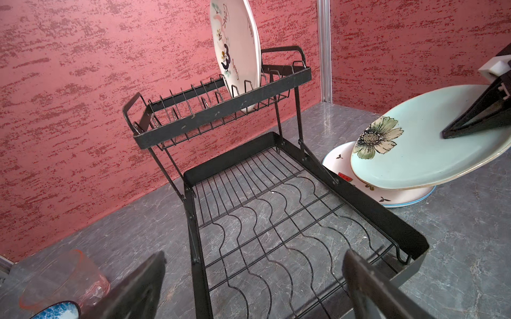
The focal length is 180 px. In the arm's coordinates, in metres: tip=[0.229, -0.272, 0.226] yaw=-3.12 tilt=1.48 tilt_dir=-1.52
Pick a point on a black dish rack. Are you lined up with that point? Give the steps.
Black dish rack: pixel (277, 218)
Spot straight below the gripper: below the picture
Error right in the picture ~ 0.005 m
Error up in the picture ~ 0.186 m
Picture right, in the arm's axes = (cos(yaw), sin(yaw)) = (cos(-3.12), sin(-3.12)) = (-1.000, -0.022)
Picture up, in the arm's axes = (-sin(yaw), cos(yaw)) = (0.022, -1.000)
Move = error right * picture right + error up * picture up = 0.005 * (-1.000, -0.022) + 0.186 * (0.022, -1.000) = (-0.001, -0.186) m
New position = tip + move = (0.229, -0.272) + (-0.001, -0.186) = (0.228, -0.458) m
Distance to move = sqrt((-0.001)**2 + (-0.186)**2) = 0.186 m
Lined up (within 0.02 m)? 0.186 >= 0.02, so no
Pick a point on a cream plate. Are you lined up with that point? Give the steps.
Cream plate: pixel (403, 156)
Spot straight below the gripper: below the picture
Error right in the picture ~ 0.220 m
Error up in the picture ~ 0.187 m
Picture right, in the arm's axes = (cos(yaw), sin(yaw)) = (cos(-3.12), sin(-3.12)) = (-1.000, -0.022)
Picture up, in the arm's axes = (-sin(yaw), cos(yaw)) = (0.022, -1.000)
Move = error right * picture right + error up * picture up = 0.220 * (-1.000, -0.022) + 0.187 * (0.022, -1.000) = (-0.216, -0.192) m
New position = tip + move = (0.229, -0.272) + (-0.216, -0.192) = (0.013, -0.464) m
Distance to move = sqrt((-0.216)**2 + (-0.192)**2) = 0.289 m
Lined up (within 0.02 m)? 0.289 >= 0.02, so no
